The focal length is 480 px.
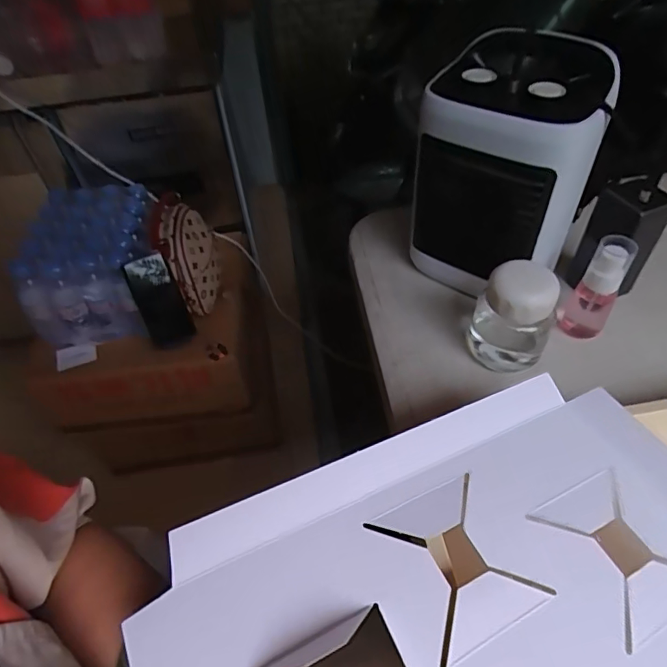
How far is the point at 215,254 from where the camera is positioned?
1036 millimetres

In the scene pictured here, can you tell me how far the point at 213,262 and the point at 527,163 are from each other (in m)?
0.705

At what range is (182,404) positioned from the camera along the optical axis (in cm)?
102.2

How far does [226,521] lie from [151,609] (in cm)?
5.8

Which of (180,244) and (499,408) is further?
(180,244)

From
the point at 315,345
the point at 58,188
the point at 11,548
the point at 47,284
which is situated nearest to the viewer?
the point at 11,548

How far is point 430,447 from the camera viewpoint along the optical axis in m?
0.348

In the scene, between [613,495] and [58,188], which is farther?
[58,188]

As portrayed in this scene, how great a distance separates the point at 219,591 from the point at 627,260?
437mm

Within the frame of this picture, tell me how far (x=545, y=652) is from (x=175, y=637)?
0.672ft

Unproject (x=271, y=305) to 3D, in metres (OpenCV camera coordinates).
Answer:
(-0.159, -0.071, 1.235)

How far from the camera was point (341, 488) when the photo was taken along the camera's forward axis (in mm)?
318

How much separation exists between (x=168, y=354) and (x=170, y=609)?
72.8 cm

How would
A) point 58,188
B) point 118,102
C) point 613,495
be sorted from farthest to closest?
point 58,188, point 118,102, point 613,495

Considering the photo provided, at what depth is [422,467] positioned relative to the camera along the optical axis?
13.43 inches

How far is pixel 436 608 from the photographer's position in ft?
0.923

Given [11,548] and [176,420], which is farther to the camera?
[176,420]

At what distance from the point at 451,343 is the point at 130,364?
2.181 feet

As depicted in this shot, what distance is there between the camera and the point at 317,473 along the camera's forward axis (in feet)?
1.038

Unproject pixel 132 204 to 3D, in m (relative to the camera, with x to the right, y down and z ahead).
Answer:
(-0.438, -0.281, 1.047)

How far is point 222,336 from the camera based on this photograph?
3.476 feet

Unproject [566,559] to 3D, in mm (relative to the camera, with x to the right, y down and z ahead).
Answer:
(147, 142, 306)

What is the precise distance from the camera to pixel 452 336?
544 mm
